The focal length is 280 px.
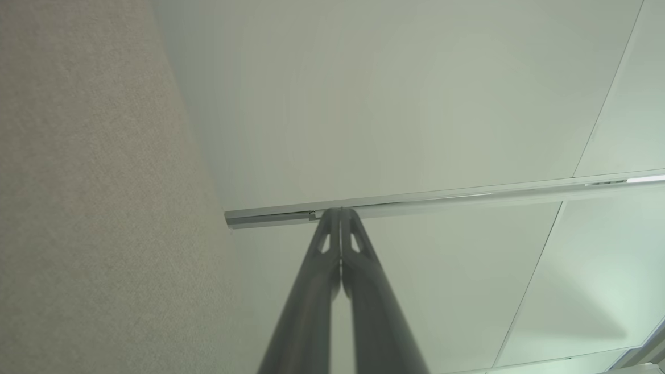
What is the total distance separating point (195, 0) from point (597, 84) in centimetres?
91.1

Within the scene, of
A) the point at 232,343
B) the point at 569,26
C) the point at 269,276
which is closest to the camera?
the point at 232,343

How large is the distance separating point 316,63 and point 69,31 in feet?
1.535

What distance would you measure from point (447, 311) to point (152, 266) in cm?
106.5

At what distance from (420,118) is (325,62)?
257mm

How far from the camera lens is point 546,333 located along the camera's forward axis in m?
1.121

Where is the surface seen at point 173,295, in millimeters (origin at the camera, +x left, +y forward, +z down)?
(145, 254, 100)

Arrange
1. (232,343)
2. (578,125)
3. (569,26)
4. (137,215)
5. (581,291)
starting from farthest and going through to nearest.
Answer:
(581,291), (578,125), (569,26), (232,343), (137,215)

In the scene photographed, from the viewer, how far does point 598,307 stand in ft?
3.466

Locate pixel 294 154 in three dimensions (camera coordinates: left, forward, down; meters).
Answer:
(0.092, 0.697, -0.080)

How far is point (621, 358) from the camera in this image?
1202mm

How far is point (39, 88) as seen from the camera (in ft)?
0.512

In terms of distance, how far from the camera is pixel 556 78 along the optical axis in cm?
62.3

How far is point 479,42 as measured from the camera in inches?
23.13

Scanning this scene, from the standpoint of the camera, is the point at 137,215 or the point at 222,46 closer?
the point at 137,215

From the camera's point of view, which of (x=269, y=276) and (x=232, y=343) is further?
(x=269, y=276)

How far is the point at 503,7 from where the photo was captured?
0.554 m

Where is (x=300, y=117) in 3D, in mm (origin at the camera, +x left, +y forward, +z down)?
(73, 652, -161)

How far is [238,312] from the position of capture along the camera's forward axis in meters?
0.410

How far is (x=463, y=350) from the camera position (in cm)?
114.2

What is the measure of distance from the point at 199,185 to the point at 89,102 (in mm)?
161

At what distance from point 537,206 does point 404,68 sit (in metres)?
0.594

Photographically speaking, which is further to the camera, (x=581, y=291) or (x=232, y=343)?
(x=581, y=291)
